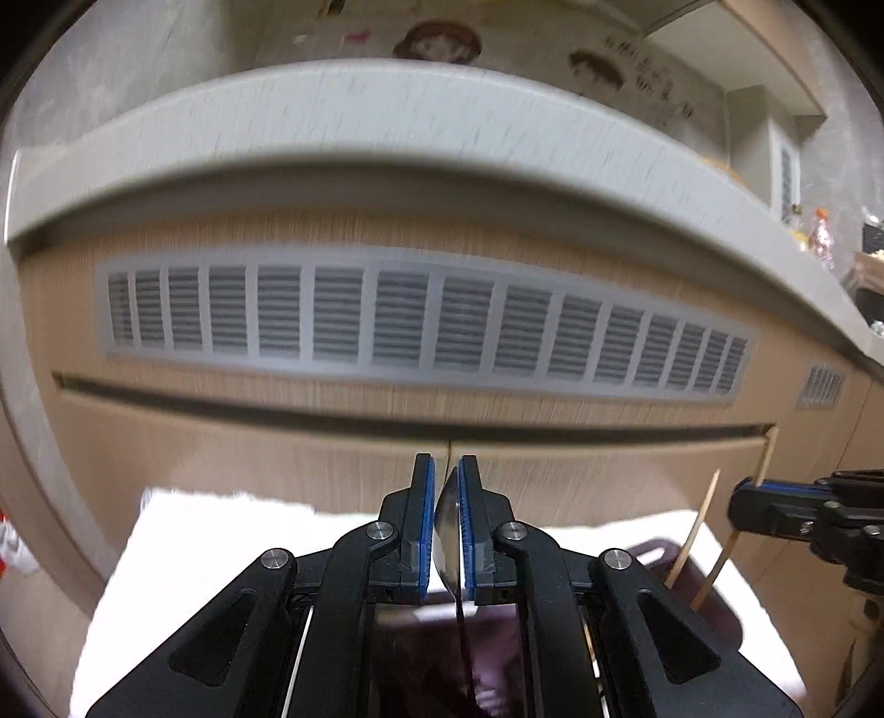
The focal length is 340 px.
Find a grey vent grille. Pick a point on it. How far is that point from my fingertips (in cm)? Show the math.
Where the fingertips would meet: pixel (442, 461), depth ≈ 13.1 cm
Grey vent grille: pixel (345, 312), depth ≈ 19.3 cm
Ahead = object depth - fingertip depth = 19.3 - 13.1 = 6.2 cm
Right of the fingertips ≈ -5.8 cm
Down from the fingertips ≈ -7.1 cm
Total distance = √(ahead² + right² + down²) = √(6.2² + (-5.8)² + (-7.1)²) = 11.1 cm
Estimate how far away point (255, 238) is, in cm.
16.9
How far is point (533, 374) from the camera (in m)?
0.220
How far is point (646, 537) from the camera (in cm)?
27.5
